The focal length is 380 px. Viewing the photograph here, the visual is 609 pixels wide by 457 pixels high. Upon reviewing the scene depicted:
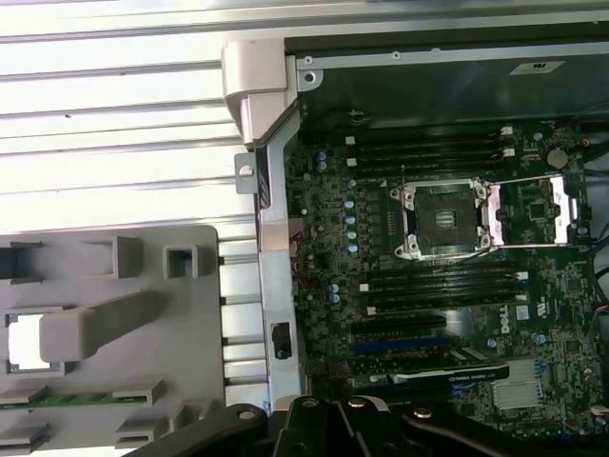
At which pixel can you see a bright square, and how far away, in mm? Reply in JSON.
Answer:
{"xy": [24, 340], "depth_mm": 345}

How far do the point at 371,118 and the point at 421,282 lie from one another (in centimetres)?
15.9

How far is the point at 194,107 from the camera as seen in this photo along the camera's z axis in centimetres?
38.0

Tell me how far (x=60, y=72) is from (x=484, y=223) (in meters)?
0.447

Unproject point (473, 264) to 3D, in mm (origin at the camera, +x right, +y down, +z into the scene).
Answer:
(162, 30, 358)

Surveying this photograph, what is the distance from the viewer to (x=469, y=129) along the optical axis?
1.191ft

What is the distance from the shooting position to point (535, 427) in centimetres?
35.6

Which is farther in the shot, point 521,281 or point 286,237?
point 521,281

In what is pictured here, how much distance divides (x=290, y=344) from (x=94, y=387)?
0.872ft

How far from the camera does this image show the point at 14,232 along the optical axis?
1.212 ft

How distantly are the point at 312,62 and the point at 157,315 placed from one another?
0.277 meters

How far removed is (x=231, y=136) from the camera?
38.0 centimetres

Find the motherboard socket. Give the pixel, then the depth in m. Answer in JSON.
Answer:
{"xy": [446, 217], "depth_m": 0.358}

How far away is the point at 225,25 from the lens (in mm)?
383

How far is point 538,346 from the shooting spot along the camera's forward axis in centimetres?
35.9

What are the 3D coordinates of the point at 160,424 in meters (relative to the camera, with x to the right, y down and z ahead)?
(-0.136, 0.180, 0.351)

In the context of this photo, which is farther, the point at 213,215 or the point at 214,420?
the point at 213,215

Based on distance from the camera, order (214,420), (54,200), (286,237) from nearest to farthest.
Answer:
(214,420) < (286,237) < (54,200)

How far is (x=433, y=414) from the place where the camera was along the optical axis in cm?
10.7
